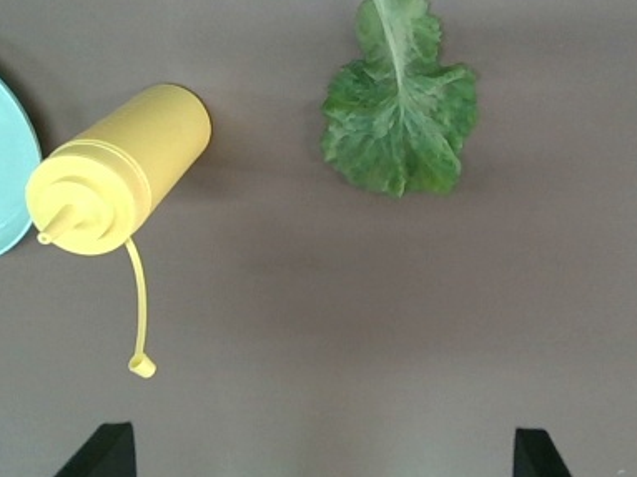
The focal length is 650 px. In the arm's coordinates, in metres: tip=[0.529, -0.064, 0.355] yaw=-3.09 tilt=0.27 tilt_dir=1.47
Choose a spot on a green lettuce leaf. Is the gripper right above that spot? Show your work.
Green lettuce leaf: at (399, 112)
Where the gripper would land: (372, 115)
Error right in the image ≈ 0.020 m
Error up in the image ≈ 0.002 m
Image right, in the arm's axes = (cos(yaw), sin(yaw)) = (cos(-3.09), sin(-3.09)) = (-0.999, -0.052)
Image up, in the arm's axes = (-sin(yaw), cos(yaw)) = (0.052, -0.999)
Move = error right × image right + error up × image up = 0.020 × (-0.999, -0.052) + 0.002 × (0.052, -0.999) = (-0.020, -0.003) m
Target = tip + move = (0.529, -0.064) + (-0.020, -0.003) = (0.509, -0.067) m
Distance to move = √((-0.020)² + (-0.003)²) = 0.02022 m
Lined up (within 0.02 m)? 0.02022 ≥ 0.02, so no
